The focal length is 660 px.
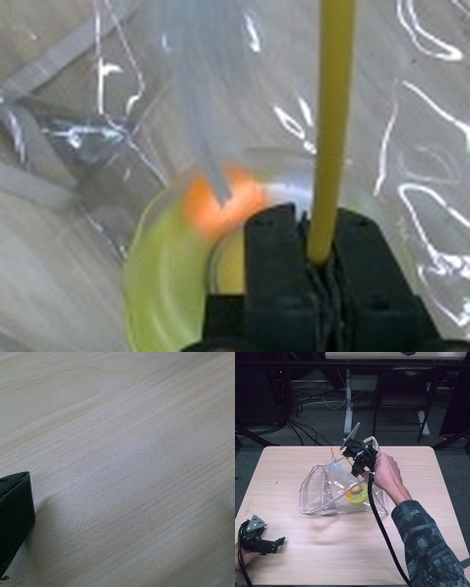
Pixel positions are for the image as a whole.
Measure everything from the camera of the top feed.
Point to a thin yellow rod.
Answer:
[336, 52]

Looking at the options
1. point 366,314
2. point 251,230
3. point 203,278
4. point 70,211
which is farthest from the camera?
point 70,211

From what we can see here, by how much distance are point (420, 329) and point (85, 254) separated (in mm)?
221

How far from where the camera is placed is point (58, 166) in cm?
27.7

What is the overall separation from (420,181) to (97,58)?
0.153 m

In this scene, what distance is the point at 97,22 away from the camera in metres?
0.294

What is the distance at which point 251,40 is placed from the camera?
0.976 ft

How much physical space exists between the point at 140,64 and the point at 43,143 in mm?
54

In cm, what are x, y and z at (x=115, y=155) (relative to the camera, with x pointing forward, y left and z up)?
(28.7, 5.1, 0.9)

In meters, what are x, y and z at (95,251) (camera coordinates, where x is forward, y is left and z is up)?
(0.281, 0.060, -0.033)

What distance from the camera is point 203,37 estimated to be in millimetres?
295

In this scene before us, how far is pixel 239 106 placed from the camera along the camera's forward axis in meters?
0.293

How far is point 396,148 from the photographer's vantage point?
294 millimetres

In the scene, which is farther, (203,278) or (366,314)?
(203,278)

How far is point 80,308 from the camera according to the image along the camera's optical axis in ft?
0.912

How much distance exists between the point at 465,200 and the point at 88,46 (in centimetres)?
18.0

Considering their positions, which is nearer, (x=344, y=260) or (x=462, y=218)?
(x=344, y=260)

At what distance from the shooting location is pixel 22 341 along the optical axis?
0.275 meters
